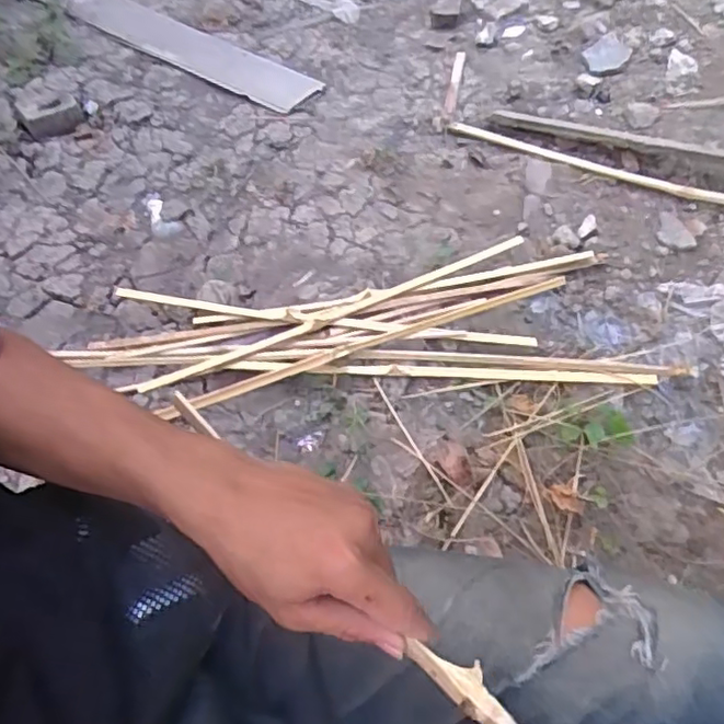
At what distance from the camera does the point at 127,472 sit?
373 mm

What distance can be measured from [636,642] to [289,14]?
1.327 metres

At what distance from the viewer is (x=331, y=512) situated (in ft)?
1.162

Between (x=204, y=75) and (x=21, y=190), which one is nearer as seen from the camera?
(x=21, y=190)

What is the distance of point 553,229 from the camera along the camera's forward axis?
1048 millimetres

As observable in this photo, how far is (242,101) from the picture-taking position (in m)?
1.218

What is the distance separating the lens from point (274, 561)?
34.6cm

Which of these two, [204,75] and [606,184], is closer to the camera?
[606,184]

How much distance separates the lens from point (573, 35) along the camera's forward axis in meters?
1.271

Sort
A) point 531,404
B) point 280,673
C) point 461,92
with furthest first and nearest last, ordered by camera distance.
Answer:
point 461,92 > point 531,404 > point 280,673

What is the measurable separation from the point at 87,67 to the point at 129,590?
1175 mm

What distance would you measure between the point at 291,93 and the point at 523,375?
697mm

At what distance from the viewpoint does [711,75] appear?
1158 millimetres

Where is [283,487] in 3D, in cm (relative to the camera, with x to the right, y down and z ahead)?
(-4.3, 6.9, 37.0)

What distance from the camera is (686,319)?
0.955 m

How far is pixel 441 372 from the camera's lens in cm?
91.2

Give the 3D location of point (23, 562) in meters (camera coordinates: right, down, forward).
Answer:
(-0.191, 0.113, 0.388)

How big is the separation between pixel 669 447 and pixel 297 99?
0.866 meters

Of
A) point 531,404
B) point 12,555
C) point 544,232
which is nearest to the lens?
point 12,555

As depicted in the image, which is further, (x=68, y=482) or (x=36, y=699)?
(x=68, y=482)

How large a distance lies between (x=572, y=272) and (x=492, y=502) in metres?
0.398

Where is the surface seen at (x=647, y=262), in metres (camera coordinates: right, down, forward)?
(0.454, -0.158, 1.014)

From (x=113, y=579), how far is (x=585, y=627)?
1.118 feet
